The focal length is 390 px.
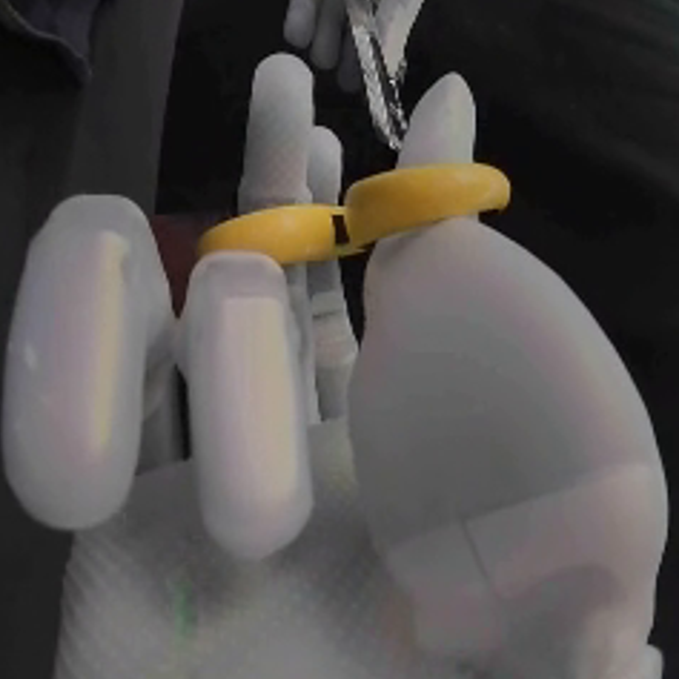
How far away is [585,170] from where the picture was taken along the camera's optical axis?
722 mm

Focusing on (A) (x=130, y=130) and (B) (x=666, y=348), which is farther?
(B) (x=666, y=348)

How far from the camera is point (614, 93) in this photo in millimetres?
735

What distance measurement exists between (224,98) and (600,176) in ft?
2.75

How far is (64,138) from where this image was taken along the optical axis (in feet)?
0.66

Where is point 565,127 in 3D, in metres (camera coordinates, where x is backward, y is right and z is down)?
(-0.725, 0.522, -0.376)

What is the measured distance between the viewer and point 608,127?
730 millimetres

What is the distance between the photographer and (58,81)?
7.26 inches

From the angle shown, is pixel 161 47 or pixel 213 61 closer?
pixel 161 47

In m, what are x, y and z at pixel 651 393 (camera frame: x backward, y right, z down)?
(-0.703, 0.699, 0.136)

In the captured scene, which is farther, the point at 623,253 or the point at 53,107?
the point at 623,253

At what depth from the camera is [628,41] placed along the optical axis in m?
0.75

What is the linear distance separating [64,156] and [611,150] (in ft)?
3.35

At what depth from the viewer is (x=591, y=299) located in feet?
2.33

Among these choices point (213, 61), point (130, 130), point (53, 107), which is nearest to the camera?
point (53, 107)

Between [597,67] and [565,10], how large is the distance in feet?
0.52

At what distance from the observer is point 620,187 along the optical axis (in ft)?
2.38

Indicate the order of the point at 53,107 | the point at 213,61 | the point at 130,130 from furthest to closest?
the point at 213,61 → the point at 130,130 → the point at 53,107

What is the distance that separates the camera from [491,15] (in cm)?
72.9

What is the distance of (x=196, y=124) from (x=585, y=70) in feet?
3.05

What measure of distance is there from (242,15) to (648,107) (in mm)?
1062

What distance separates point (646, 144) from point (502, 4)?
19.12 inches

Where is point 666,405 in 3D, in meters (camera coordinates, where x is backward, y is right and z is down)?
(-0.703, 0.748, 0.166)
